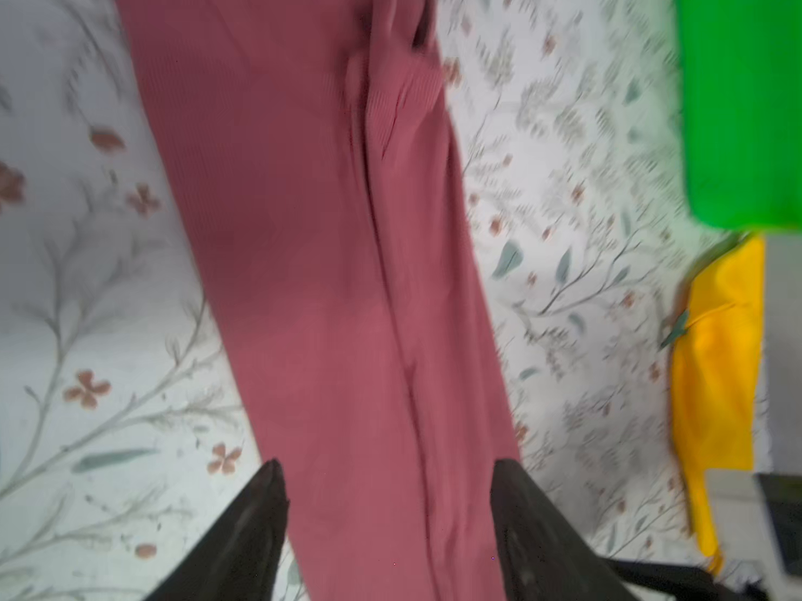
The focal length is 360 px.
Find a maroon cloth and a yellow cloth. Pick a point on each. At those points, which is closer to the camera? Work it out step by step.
Maroon cloth: pixel (285, 53), depth ≈ 17.6 cm
Yellow cloth: pixel (717, 348), depth ≈ 34.0 cm
Depths: 17.6 < 34.0
Closer: maroon cloth
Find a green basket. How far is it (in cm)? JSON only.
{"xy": [786, 120], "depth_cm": 30.7}
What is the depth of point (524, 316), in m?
0.250
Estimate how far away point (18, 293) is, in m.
0.135
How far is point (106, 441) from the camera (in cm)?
14.5
